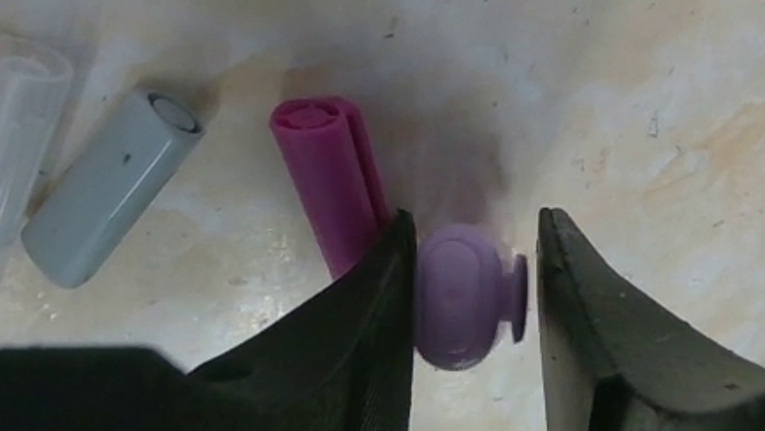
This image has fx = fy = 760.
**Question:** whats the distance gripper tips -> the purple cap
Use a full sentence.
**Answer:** The separation between the fingertips and the purple cap measures 2.3 cm.

